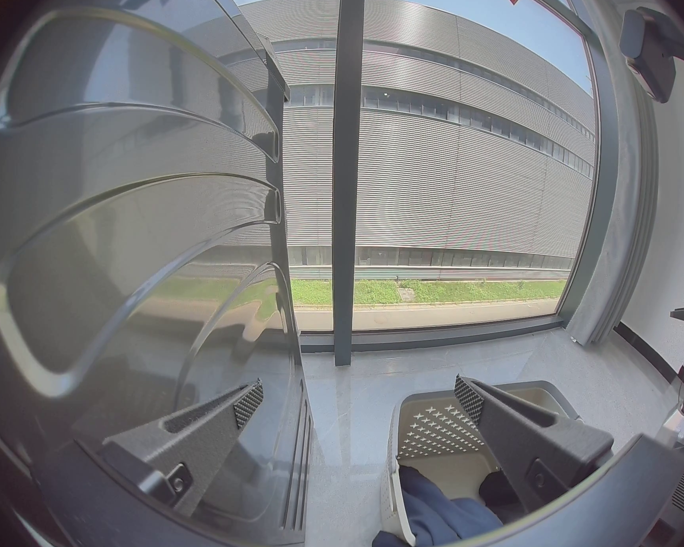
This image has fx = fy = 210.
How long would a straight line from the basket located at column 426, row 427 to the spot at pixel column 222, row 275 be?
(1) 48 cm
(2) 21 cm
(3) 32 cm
(1) 48 cm
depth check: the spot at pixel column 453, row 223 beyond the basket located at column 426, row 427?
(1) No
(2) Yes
(2) Yes
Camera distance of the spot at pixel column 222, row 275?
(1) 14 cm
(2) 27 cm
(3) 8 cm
(1) 14 cm
